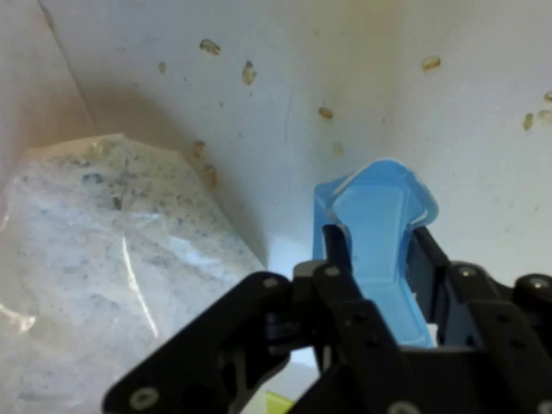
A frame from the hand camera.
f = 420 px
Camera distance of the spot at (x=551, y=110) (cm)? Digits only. 21.3
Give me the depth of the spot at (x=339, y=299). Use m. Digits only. 0.108
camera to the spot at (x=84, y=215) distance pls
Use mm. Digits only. 192
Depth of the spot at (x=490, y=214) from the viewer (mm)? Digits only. 236
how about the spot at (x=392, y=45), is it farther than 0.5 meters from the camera Nope
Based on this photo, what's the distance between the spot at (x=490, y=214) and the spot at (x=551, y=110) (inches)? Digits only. 2.5
